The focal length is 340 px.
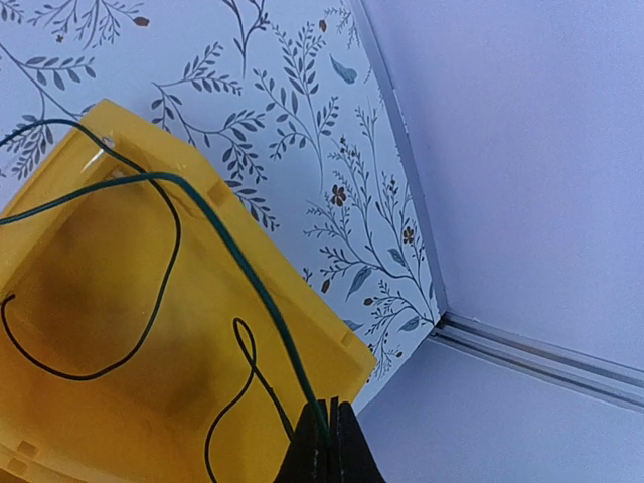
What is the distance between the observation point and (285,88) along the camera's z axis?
0.201m

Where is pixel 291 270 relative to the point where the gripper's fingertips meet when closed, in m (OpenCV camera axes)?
(-0.014, -0.040, 0.036)

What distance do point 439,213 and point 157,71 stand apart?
0.281m

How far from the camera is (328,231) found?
0.792 feet

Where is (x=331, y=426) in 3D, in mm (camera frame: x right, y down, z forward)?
(2, 48, 79)

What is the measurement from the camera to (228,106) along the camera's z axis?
0.590 feet

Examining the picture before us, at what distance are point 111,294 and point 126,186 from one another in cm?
5.6

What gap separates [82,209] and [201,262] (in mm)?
71

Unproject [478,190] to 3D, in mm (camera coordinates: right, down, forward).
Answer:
(138, -43, 282)

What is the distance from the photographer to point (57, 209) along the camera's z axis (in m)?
0.100

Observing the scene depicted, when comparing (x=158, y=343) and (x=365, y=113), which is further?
(x=365, y=113)

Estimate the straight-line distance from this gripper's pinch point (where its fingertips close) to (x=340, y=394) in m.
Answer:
0.076

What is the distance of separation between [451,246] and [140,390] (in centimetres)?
31.2

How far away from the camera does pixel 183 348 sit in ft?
0.593

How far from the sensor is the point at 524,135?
8.67 inches

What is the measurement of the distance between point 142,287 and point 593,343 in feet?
1.274

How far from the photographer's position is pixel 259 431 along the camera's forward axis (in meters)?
0.170

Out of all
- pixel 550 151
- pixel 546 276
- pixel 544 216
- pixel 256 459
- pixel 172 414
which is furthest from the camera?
pixel 546 276

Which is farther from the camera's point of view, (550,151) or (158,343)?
(550,151)

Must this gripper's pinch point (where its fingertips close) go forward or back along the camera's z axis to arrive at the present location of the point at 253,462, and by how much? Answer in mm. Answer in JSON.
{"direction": "forward", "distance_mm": 62}

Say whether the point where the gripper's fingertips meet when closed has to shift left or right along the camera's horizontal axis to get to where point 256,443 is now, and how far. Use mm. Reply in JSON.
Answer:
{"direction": "left", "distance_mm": 39}

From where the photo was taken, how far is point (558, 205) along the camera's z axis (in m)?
0.228

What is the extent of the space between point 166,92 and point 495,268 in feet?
1.050

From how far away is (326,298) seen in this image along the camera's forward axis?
0.251m

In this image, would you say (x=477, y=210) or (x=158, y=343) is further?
(x=477, y=210)

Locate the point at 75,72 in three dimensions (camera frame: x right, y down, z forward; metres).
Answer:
(-0.121, -0.081, 0.124)

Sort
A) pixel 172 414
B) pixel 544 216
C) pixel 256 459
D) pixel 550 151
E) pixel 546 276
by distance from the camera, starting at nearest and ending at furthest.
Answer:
pixel 256 459 < pixel 172 414 < pixel 550 151 < pixel 544 216 < pixel 546 276
